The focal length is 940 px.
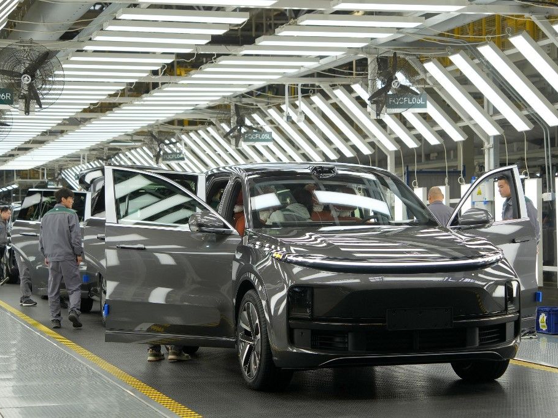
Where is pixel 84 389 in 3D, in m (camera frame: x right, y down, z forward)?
(-1.42, 1.32, 6.82)

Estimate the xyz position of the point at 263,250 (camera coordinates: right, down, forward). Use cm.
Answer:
(-11, 29, 650)

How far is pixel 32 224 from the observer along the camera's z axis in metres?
14.5

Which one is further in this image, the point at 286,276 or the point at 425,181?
the point at 425,181

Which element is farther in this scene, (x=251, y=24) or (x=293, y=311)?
(x=251, y=24)

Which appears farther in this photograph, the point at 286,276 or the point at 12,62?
the point at 12,62

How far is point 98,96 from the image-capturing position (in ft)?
68.8

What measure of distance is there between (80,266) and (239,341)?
6.35 metres

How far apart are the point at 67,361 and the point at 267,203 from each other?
2515 millimetres

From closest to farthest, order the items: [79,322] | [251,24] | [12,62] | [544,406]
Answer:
[544,406], [79,322], [12,62], [251,24]

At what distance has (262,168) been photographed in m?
7.64

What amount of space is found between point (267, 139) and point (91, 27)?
10666 millimetres

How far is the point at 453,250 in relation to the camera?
6.36 metres

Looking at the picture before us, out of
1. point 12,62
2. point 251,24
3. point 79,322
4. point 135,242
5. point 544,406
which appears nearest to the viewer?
point 544,406

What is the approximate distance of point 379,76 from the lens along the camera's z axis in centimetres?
1649

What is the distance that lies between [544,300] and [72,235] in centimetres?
777

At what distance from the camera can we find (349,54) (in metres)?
17.3

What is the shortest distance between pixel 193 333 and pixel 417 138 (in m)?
17.7

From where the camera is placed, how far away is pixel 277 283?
245 inches

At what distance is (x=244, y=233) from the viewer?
701 centimetres

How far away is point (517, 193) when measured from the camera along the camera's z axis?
806 centimetres

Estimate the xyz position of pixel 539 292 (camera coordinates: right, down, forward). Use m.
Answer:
(2.17, 0.70, 7.86)

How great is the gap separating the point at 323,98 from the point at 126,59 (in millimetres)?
10213
